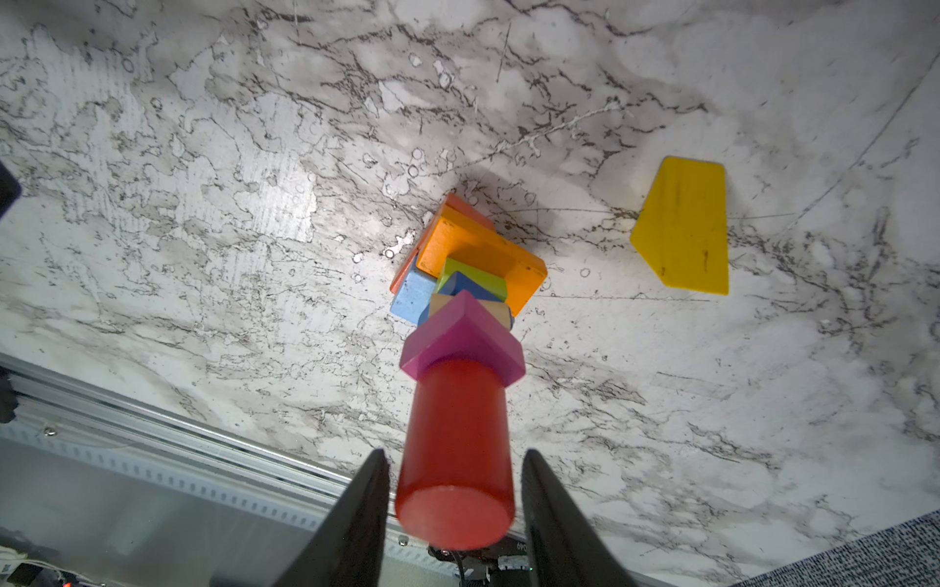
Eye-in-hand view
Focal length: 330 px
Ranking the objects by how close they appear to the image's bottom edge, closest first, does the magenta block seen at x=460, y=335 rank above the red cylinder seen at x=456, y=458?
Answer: No.
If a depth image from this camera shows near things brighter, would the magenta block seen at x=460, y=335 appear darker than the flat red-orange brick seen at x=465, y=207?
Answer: No.
